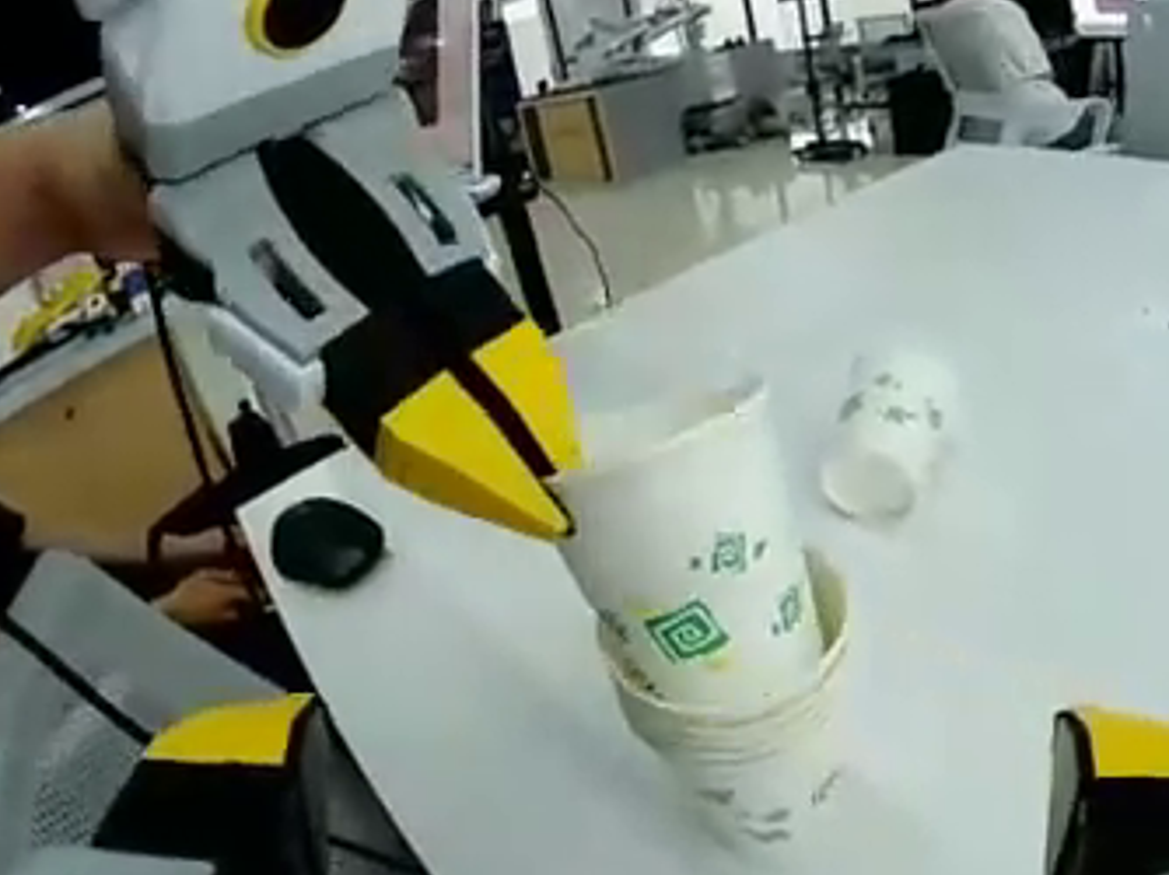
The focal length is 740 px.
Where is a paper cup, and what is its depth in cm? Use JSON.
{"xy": [684, 554], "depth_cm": 16.1}
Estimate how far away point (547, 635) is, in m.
0.351
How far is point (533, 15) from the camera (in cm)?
515.6
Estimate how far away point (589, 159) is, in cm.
494.8
